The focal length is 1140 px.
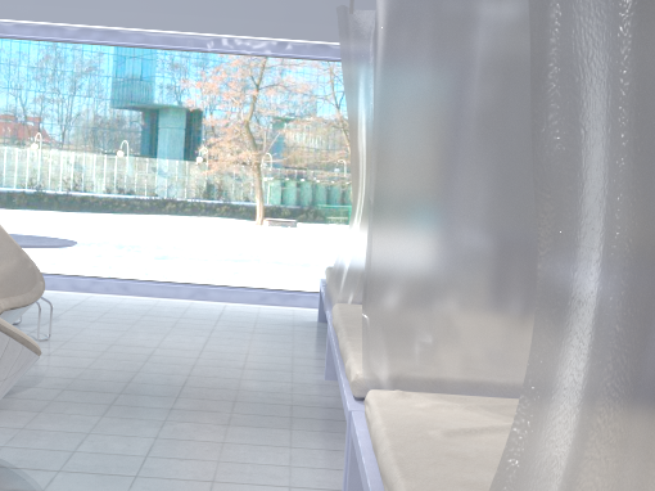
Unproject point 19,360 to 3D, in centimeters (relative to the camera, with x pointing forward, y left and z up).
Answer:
(300, 81, -30)

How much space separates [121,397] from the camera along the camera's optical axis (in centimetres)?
491

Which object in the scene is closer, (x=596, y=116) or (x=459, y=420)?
(x=596, y=116)

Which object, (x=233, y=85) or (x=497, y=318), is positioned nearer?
(x=497, y=318)

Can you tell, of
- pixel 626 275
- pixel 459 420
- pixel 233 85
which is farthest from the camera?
pixel 233 85

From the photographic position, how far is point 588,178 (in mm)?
1304

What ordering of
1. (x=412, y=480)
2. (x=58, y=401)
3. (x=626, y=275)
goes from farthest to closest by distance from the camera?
1. (x=58, y=401)
2. (x=412, y=480)
3. (x=626, y=275)

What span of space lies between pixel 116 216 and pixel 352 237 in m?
4.93

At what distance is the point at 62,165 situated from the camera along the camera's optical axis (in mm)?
10190

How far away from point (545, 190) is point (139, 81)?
9139 mm

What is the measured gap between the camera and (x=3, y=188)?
10185 millimetres

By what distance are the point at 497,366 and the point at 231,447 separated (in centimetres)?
113

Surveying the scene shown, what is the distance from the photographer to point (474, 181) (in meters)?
3.49

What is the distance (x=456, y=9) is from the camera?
346 centimetres

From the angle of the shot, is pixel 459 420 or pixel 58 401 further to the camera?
pixel 58 401

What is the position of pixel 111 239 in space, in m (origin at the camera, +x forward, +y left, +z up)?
(10.24, 1.96, 0.05)

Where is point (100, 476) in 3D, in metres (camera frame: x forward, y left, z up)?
(3.68, 0.73, -0.74)

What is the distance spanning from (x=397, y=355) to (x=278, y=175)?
6.87 meters

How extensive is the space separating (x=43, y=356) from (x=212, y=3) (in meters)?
3.58

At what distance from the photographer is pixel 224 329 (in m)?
7.19

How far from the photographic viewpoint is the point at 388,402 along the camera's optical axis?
10.4 ft

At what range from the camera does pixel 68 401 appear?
4.75 meters

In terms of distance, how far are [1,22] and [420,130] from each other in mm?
5865
